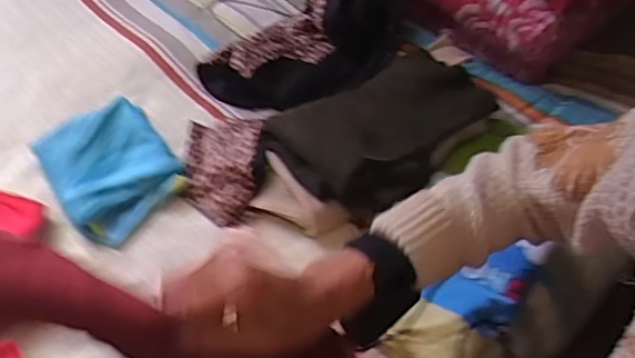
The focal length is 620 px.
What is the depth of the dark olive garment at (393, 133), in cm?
84.5
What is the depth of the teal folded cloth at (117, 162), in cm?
82.2
